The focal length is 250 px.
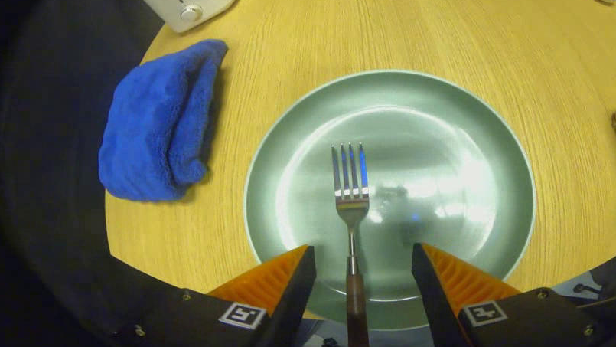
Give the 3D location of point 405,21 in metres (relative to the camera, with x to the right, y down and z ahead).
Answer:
(0.093, -0.182, 0.194)

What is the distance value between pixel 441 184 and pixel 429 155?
0.026 metres

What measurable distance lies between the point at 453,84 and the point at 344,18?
15.8cm

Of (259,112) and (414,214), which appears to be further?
(259,112)

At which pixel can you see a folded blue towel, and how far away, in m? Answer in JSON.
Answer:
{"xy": [161, 122], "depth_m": 0.167}

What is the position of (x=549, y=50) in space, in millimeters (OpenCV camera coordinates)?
(254, -151, 133)

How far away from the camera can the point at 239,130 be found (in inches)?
8.50

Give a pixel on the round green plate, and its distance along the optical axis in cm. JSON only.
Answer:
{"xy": [460, 135], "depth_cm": 14.8}

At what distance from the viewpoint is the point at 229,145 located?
0.708 feet

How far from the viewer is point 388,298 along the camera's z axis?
0.147 meters

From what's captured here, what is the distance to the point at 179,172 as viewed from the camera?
0.188 meters

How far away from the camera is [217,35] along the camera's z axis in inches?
10.42

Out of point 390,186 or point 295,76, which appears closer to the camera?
point 390,186

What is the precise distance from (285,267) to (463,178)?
0.133 metres

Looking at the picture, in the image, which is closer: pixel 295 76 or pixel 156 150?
pixel 156 150

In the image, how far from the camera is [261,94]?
0.716 feet

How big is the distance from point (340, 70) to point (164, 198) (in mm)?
209

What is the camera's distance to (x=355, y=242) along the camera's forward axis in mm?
164

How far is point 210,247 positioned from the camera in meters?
0.203

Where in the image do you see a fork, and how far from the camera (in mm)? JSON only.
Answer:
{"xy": [349, 188], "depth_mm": 170}
